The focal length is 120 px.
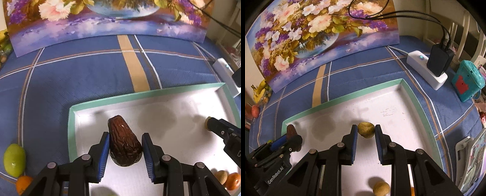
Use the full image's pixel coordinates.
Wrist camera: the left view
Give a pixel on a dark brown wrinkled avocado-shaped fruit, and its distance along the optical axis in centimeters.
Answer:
(124, 142), 10.3 centimeters

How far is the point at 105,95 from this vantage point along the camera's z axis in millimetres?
168

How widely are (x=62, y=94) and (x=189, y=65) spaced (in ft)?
0.86

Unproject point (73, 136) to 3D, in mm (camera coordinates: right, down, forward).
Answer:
(-55, 44, 121)

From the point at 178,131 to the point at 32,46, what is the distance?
36.6 centimetres

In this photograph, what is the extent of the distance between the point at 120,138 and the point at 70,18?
263 millimetres

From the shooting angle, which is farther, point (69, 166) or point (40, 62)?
point (40, 62)

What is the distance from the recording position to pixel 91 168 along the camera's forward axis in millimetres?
66

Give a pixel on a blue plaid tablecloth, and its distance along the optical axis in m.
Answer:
(85, 77), 0.184 m

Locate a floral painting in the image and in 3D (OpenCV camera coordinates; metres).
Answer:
(103, 5), at (-0.038, -0.203, 0.194)

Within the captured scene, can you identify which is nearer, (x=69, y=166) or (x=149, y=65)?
(x=69, y=166)

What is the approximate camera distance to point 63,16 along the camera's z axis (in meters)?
0.19

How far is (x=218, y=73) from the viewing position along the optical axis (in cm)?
23.5

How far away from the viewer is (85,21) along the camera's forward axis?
0.706 ft

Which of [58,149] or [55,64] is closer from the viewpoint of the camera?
[58,149]

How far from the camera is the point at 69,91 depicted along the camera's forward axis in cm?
17.0

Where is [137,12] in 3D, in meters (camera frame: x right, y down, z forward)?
(0.039, -0.202, 0.217)

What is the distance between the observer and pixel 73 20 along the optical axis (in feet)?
0.68

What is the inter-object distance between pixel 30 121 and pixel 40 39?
0.20 m

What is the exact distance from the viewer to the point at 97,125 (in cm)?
14.8
